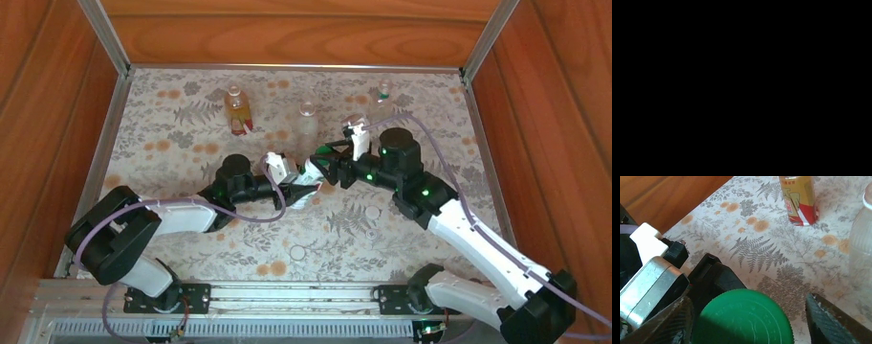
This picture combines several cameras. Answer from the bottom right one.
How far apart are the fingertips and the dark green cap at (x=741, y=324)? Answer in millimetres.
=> 15
